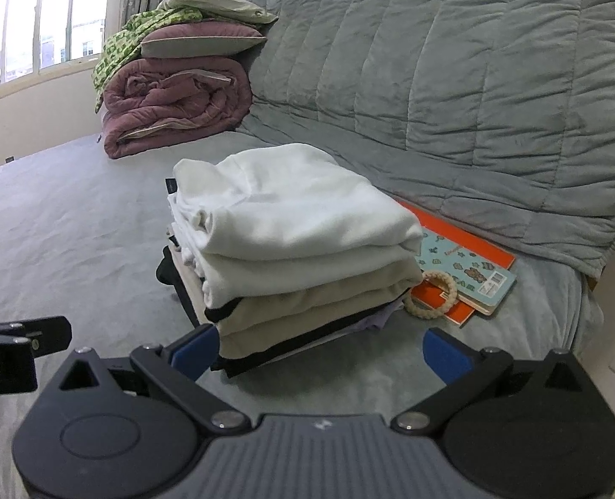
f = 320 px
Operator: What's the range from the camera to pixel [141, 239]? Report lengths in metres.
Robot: 0.415 meters
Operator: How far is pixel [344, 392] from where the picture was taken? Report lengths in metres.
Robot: 0.225 meters
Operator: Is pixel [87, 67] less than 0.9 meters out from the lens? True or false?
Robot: False
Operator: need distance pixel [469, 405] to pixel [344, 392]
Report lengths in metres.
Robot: 0.181 meters
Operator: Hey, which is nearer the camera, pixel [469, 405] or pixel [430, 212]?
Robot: Pixel [469, 405]
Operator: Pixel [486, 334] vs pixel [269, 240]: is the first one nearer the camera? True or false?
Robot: False
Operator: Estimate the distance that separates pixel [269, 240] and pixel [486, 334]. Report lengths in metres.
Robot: 0.233 meters
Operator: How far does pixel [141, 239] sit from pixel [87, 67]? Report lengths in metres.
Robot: 2.257 meters
